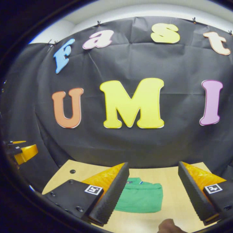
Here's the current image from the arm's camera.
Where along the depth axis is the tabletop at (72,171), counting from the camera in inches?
25.7 inches.
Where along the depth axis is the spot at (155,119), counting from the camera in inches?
21.0 inches.
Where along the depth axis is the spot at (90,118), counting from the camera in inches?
25.4 inches.
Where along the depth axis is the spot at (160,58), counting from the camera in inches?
18.9 inches.
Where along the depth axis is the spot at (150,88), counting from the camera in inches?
20.3 inches.
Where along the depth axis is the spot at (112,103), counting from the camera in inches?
23.2 inches.
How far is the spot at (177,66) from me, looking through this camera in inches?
18.0 inches.
